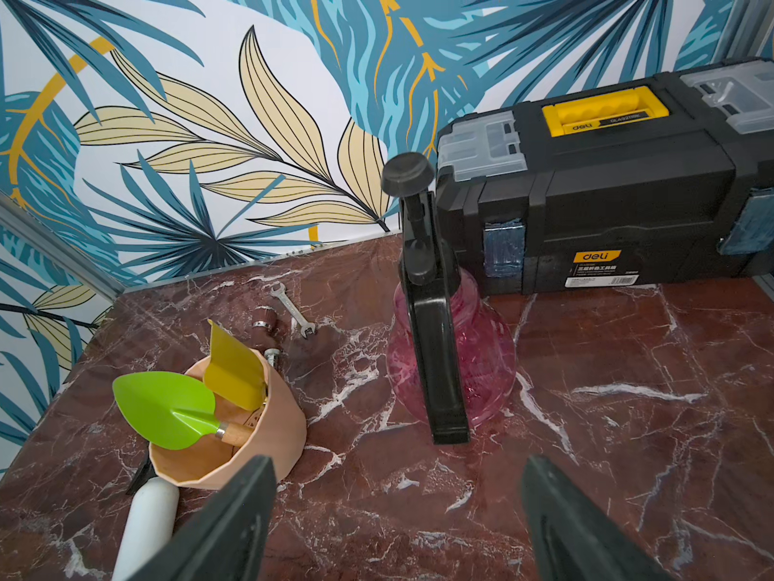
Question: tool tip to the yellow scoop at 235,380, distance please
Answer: around 10.0in

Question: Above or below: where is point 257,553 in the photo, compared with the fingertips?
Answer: below

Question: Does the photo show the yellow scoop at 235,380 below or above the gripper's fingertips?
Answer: above

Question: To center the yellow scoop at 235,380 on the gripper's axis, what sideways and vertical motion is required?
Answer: left: 5.9in / down: 4.6in

